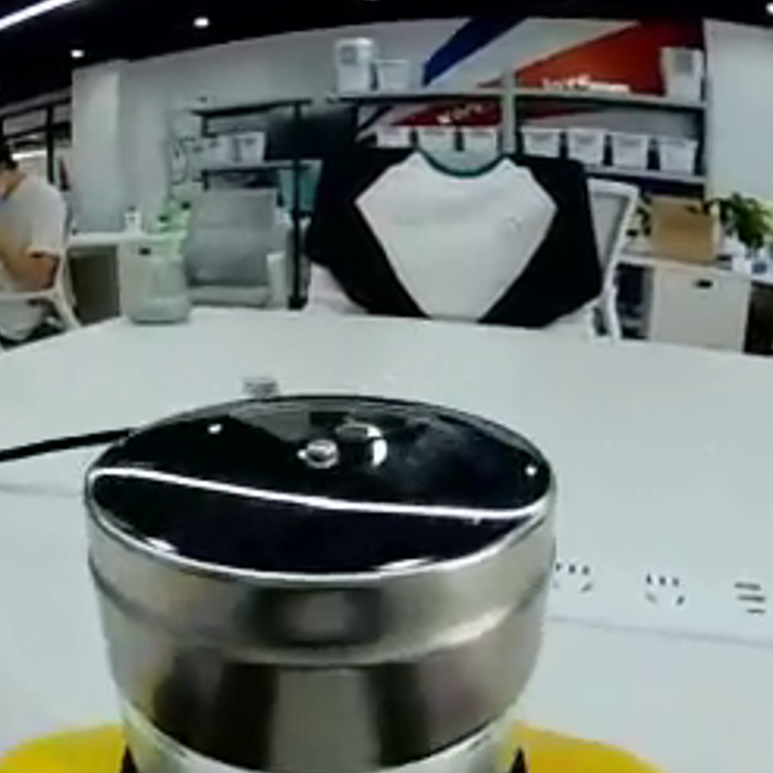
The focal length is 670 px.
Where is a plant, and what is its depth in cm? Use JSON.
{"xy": [746, 218], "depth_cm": 223.3}
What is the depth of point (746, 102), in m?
3.384
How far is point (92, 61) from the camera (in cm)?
496.8
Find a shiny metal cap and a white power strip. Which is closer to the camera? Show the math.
Shiny metal cap: pixel (318, 564), depth ~ 5.8 cm
White power strip: pixel (758, 608), depth ~ 22.8 cm
Depths: 5.8 < 22.8
Answer: shiny metal cap
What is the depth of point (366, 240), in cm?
100.2
